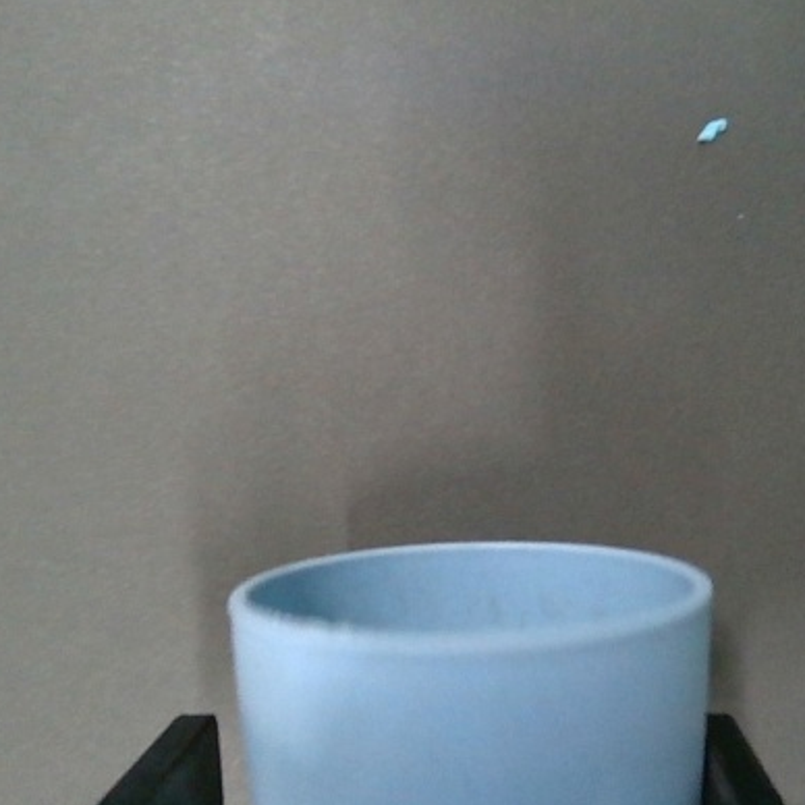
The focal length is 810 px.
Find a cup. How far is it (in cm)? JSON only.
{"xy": [476, 714], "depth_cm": 10.6}
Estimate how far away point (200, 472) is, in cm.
17.5
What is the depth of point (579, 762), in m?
0.11
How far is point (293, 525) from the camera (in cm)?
17.4
